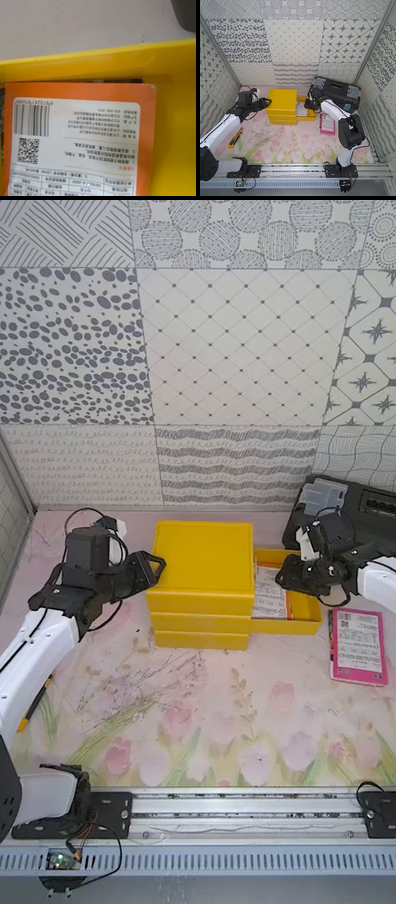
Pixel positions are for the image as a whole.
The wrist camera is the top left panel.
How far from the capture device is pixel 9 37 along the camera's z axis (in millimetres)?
286

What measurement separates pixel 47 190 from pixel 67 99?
2.45 inches

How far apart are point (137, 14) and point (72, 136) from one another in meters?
0.143

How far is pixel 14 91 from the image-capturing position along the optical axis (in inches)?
5.66

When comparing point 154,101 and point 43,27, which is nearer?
point 154,101

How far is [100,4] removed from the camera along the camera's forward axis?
230 millimetres

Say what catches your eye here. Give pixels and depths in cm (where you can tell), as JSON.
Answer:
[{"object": "orange seed bag", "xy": [73, 159], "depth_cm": 13.2}, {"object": "pulled-out drawer", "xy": [125, 61]}]

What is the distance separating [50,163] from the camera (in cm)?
13.6

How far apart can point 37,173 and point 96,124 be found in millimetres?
55

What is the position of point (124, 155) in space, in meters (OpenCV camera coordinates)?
(0.017, 0.035, 0.125)

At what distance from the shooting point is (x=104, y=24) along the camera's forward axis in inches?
8.88

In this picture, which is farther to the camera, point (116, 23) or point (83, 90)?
point (116, 23)

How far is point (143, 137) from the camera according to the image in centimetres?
12.3

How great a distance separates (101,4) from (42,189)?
0.616 feet

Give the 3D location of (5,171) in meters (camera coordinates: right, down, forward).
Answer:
(-0.070, 0.052, 0.145)

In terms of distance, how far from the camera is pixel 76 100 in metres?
0.132

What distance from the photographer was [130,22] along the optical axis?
0.213 metres

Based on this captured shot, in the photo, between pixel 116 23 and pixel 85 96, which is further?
pixel 116 23
